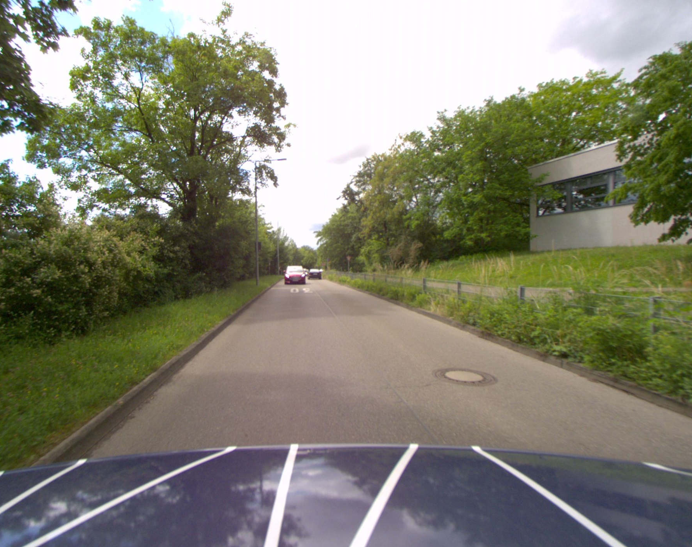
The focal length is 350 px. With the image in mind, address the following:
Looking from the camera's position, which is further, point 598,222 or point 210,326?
point 598,222

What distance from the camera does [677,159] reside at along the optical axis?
13.0 metres

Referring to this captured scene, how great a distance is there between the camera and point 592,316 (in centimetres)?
566

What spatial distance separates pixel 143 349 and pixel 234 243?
35.8 feet

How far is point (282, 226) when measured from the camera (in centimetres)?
5936

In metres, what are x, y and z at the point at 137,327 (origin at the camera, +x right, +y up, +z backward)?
(-4.87, -1.25, -7.58)

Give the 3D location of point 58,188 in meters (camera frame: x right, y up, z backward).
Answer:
(-11.95, 3.50, -12.95)

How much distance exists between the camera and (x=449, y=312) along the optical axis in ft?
31.3

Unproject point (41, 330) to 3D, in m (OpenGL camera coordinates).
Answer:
(-5.37, -1.01, -5.50)

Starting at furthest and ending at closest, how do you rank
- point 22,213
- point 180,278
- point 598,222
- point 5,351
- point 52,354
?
1. point 598,222
2. point 180,278
3. point 22,213
4. point 52,354
5. point 5,351

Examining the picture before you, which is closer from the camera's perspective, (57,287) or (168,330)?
(57,287)

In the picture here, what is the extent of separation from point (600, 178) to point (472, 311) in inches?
1058

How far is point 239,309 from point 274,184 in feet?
21.1

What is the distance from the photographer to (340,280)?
30.9 m

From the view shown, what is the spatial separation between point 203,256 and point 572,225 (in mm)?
28941

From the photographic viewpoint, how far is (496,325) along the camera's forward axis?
24.7 feet

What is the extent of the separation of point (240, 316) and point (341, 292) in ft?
33.6

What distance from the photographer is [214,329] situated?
807 cm

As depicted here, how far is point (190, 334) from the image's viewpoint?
6.62m

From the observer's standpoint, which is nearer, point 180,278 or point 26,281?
point 26,281

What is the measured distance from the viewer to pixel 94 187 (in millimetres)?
15680

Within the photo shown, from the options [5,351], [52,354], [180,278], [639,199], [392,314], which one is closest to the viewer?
[5,351]

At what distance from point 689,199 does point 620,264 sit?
5.28 meters
